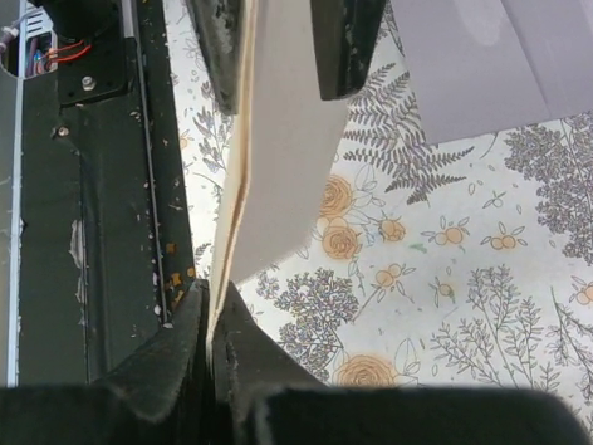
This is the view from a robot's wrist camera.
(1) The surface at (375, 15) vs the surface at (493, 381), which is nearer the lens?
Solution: The surface at (375, 15)
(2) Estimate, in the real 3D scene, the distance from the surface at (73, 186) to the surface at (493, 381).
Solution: 14.3 inches
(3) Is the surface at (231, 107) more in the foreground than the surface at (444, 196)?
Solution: Yes
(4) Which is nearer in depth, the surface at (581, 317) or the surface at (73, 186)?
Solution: The surface at (581, 317)
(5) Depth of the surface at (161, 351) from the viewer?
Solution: 3.6 inches
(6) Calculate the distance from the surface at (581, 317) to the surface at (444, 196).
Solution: 4.8 inches
